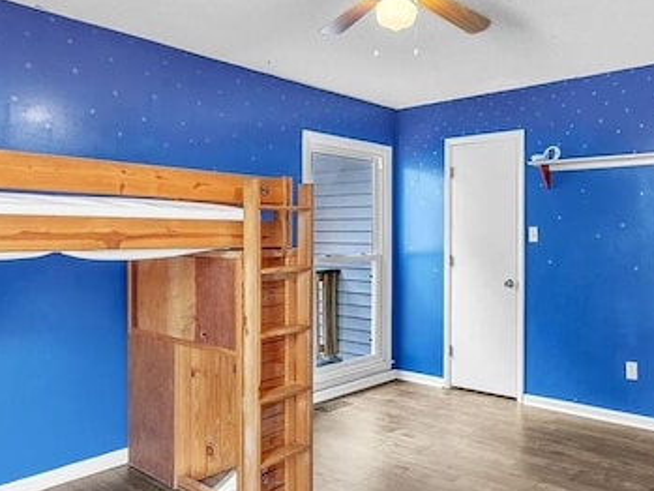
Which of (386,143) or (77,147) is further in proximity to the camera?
(386,143)

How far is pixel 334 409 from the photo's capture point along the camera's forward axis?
4419mm

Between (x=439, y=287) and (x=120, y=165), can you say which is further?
(x=439, y=287)

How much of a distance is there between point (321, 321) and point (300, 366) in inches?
96.3

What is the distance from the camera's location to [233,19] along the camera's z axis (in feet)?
10.4

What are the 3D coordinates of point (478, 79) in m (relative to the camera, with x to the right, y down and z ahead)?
(1.13, -1.23, 4.14)

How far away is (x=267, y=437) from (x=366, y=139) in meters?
2.82

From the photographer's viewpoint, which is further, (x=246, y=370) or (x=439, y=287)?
(x=439, y=287)

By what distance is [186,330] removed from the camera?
315cm

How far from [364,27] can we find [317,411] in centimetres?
274

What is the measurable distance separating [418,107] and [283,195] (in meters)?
2.53

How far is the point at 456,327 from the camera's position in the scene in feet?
15.8

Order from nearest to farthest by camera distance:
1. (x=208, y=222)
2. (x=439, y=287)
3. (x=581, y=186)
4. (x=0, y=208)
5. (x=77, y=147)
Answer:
1. (x=0, y=208)
2. (x=208, y=222)
3. (x=77, y=147)
4. (x=581, y=186)
5. (x=439, y=287)

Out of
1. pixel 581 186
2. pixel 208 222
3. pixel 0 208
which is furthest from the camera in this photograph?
pixel 581 186

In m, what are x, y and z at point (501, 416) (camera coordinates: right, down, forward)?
(1.26, 1.23, 4.04)

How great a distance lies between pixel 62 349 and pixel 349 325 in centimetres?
268

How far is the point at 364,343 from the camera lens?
5.32 meters

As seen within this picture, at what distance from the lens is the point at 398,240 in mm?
5233

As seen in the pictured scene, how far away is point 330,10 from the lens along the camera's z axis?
297 cm

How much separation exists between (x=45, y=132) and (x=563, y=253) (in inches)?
132

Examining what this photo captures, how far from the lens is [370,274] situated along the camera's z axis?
5246 mm

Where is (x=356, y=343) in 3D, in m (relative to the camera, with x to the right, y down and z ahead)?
(0.30, 0.91, 5.39)

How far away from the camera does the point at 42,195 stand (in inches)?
91.8
